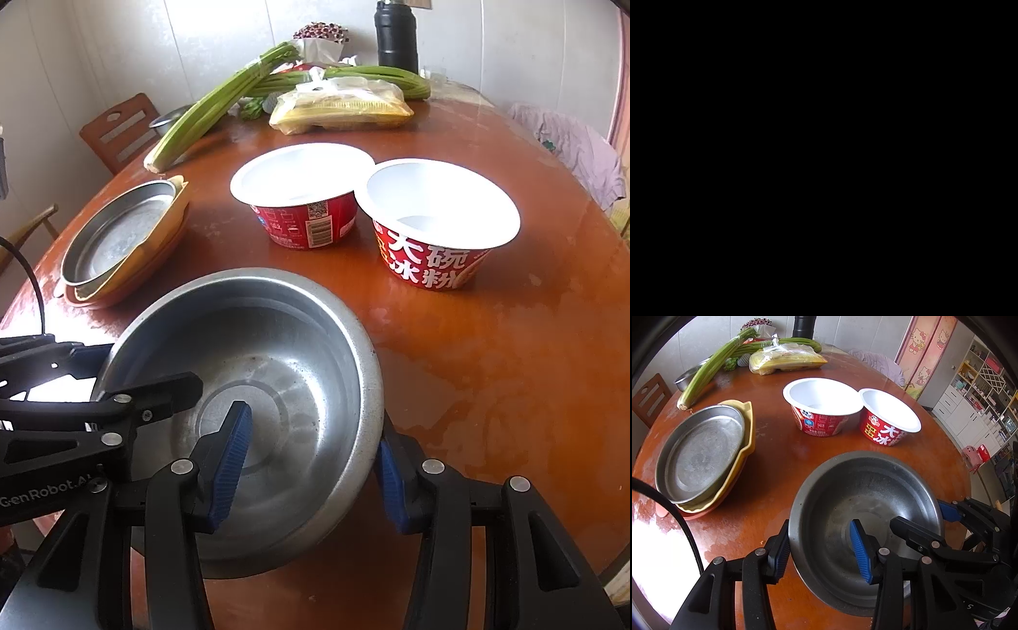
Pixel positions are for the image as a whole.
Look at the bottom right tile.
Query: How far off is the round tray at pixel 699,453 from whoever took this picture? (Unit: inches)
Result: roughly 5.2 in
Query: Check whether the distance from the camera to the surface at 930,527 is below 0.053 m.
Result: no
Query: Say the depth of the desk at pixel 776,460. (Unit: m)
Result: roughly 0.172 m
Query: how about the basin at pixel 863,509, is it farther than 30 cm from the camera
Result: no
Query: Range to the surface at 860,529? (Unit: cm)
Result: roughly 10.7 cm
